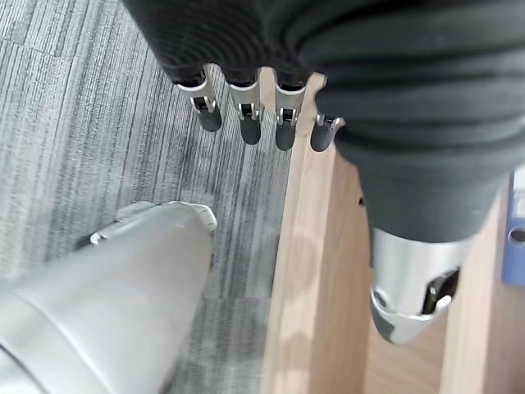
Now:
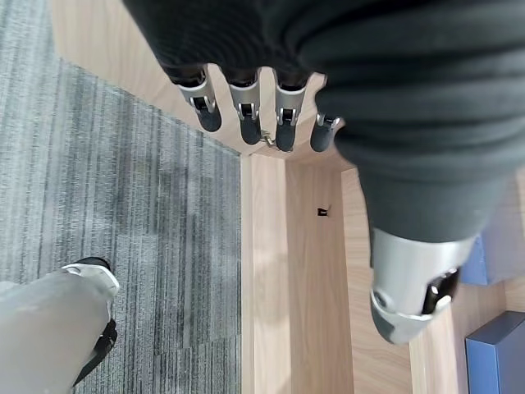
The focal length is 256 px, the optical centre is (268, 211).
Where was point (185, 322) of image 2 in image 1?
[227, 276]
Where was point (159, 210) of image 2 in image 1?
[218, 175]
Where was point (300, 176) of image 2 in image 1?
hidden
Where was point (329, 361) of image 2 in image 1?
[346, 338]
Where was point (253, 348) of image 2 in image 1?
[282, 311]
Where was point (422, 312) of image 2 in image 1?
on the gripper
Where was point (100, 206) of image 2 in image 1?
[171, 162]
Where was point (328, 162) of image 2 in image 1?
hidden
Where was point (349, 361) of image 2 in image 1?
[364, 343]
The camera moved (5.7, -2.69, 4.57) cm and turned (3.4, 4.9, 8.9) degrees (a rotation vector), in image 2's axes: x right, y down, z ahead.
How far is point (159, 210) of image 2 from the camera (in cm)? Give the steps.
Match in image 1: (218, 175)
Lens distortion: small
With the camera's turn undone = (218, 175) rotated by (-3.4, -4.9, -8.9) degrees = (191, 200)
Parallax in x = 191 - 159 = 32 px
Pixels from centre = 191 - 268 = -77 px
Depth = (focal length * move right - pixels from centre * move ahead) / parallax = (256 * 5.7 - (-77) * 4.57) / 32 = (1459.2 - (-351.89)) / 32 = 1811.09 / 32 = 56.6 cm
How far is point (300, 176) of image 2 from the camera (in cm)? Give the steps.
Match in image 1: hidden, so can't triangulate
Depth: about 72.8 cm
